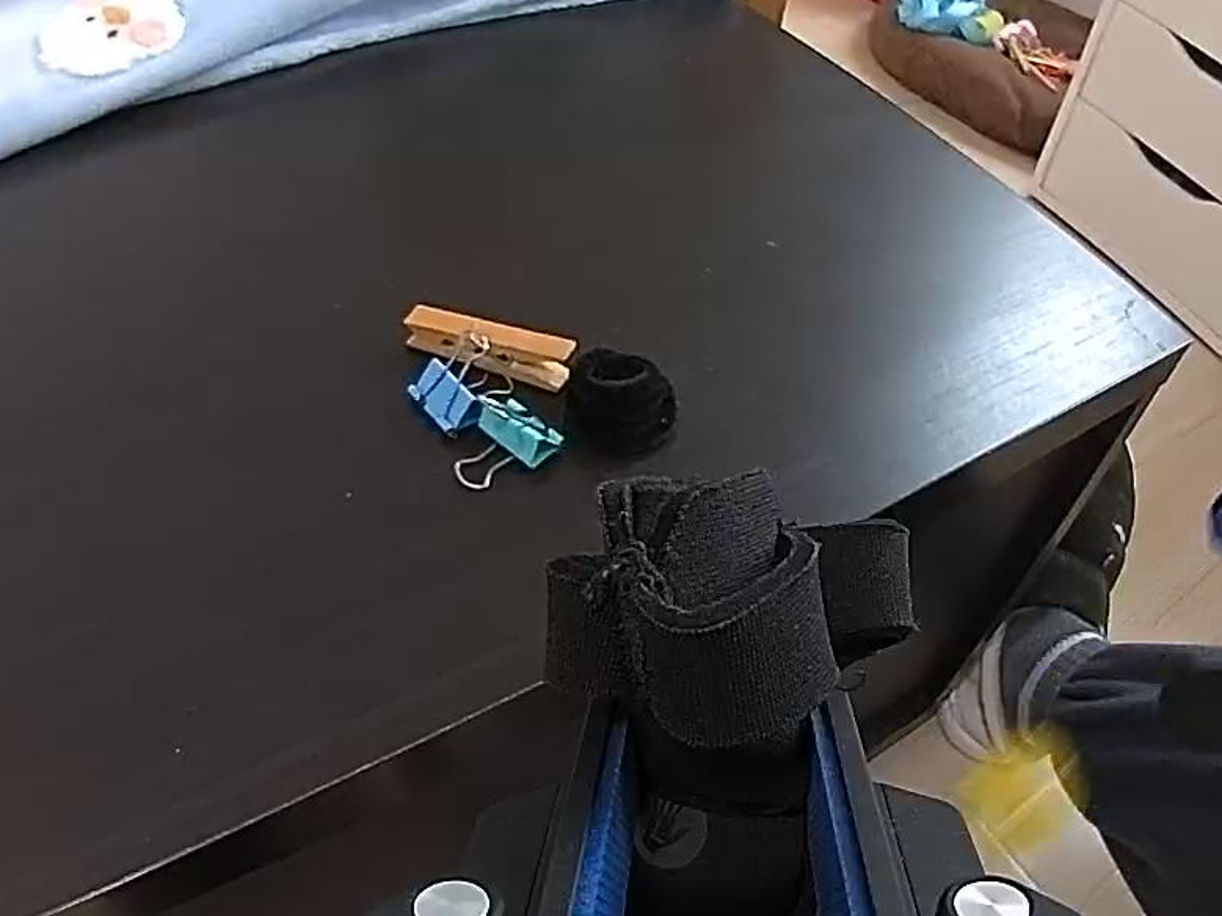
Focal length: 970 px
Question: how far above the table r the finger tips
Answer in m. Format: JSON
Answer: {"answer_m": 0.115}

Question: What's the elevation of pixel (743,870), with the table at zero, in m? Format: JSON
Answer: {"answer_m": 0.128}

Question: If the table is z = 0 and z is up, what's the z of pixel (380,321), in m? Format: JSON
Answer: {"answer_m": 0.000}

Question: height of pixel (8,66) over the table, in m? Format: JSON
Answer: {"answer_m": 0.038}

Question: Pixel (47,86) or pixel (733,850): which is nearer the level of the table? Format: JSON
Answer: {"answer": "pixel (47,86)"}

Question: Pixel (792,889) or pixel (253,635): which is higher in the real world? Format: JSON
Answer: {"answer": "pixel (792,889)"}

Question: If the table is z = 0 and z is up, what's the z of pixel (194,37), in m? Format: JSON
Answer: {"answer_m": 0.029}

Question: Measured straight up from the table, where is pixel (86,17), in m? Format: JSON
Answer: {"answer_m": 0.044}

